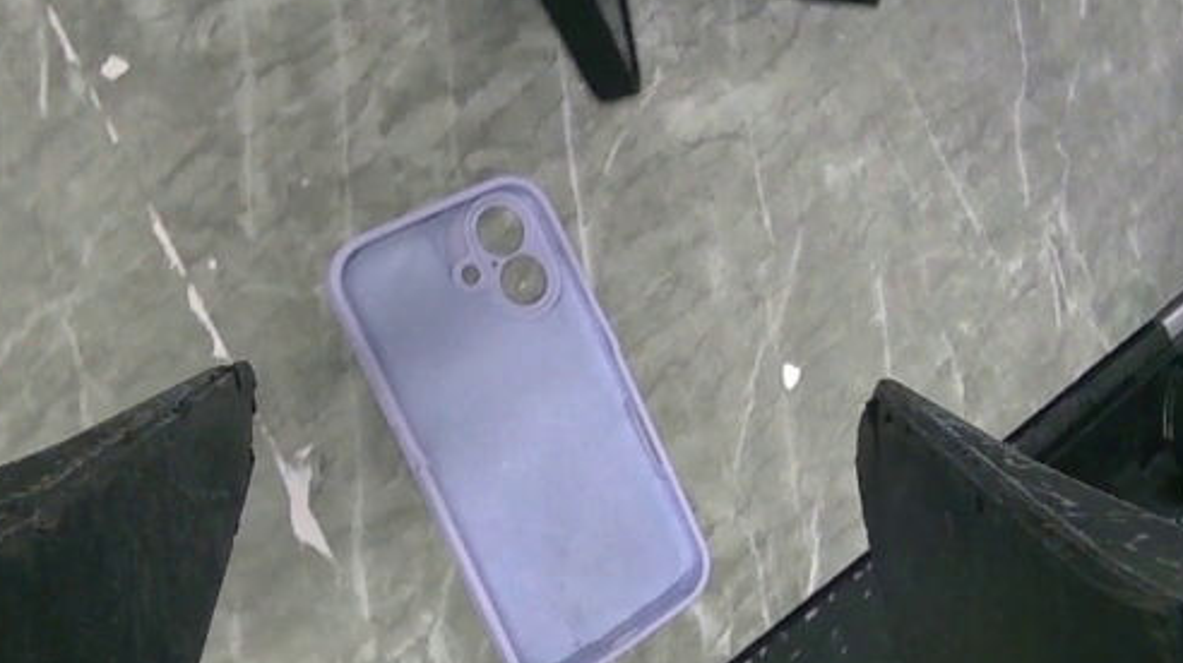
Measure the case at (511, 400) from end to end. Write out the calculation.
Real size ≈ 15.4 cm
Endpoints: (420, 209), (629, 647)
Size in the image = √((629 - 420)² + (647 - 209)²) = 485 px
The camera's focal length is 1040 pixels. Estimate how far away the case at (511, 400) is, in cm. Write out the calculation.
Depth = focal length × real size / size in the image = 1040 × 15.4 / 485 = 33.0 cm
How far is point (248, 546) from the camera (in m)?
0.29
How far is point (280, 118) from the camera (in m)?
0.31
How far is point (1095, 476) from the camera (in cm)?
43.2
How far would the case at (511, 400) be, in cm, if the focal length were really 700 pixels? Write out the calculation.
Depth = focal length × real size / size in the image = 700 × 15.4 / 485 = 22.2 cm
